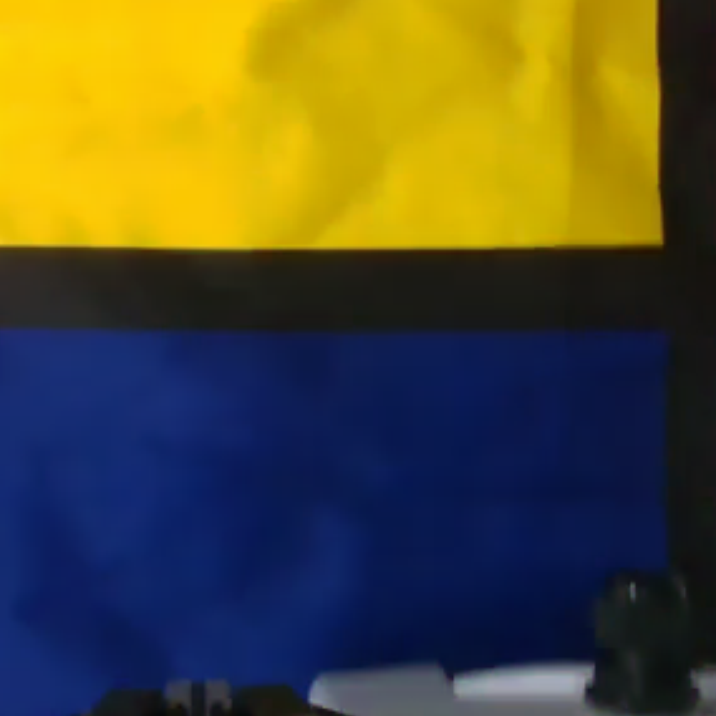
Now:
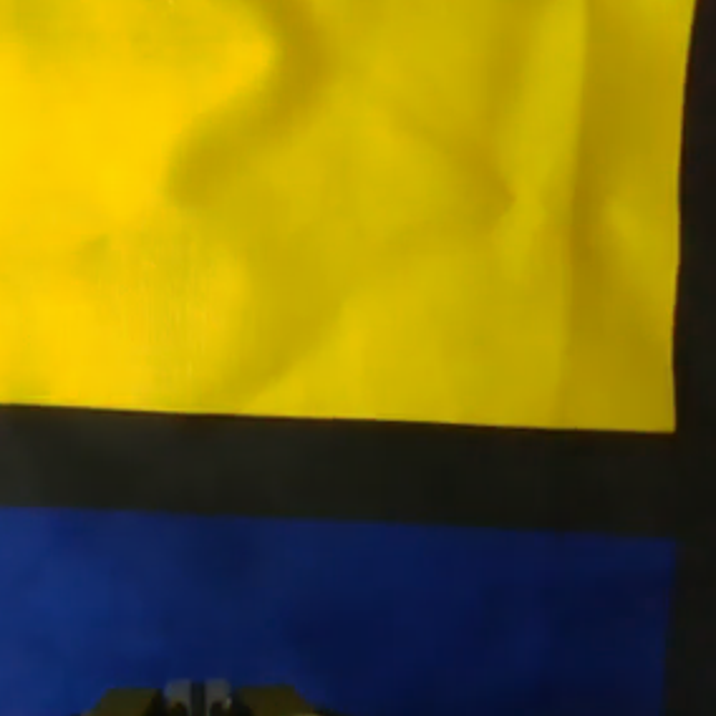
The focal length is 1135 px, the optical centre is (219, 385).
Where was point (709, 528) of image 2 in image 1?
[694, 322]
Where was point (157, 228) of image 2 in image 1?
[238, 98]
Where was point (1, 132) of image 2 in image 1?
[109, 26]
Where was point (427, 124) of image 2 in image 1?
[453, 3]
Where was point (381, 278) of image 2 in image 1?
[421, 130]
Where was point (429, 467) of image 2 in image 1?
[465, 283]
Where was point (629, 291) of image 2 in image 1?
[623, 131]
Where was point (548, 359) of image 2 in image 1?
[559, 190]
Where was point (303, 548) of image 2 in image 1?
[366, 353]
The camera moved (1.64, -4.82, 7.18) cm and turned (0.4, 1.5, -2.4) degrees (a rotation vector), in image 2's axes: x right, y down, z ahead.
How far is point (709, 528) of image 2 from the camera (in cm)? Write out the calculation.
Same point in image 1: (694, 322)
Lens distortion: small
With the camera's turn undone = (694, 322) rotated by (-0.4, -1.5, 2.4) degrees = (661, 350)
Disparity in y = 350 - 528 = -178 px
Pixels from centre = 350 - 385 = -35 px
Depth = (focal length · move down - pixels from centre · move ahead) / disparity = (1135 · (-4.82) - (-35) · 7.18) / (-178) = (-5470.7 - (-251.3)) / (-178) = -5219.4 / (-178) = 29.3 cm
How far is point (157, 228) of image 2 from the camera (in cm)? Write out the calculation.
Same point in image 1: (238, 98)
Lens distortion: small
With the camera's turn undone = (238, 98) rotated by (-0.4, -1.5, 2.4) degrees = (220, 107)
Disparity in y = 107 - 228 = -121 px
Pixels from centre = 107 - 385 = -278 px
Depth = (focal length · move down - pixels from centre · move ahead) / disparity = (1135 · (-4.82) - (-278) · 7.18) / (-121) = (-5470.7 - (-1996.04)) / (-121) = -3474.66 / (-121) = 28.7 cm
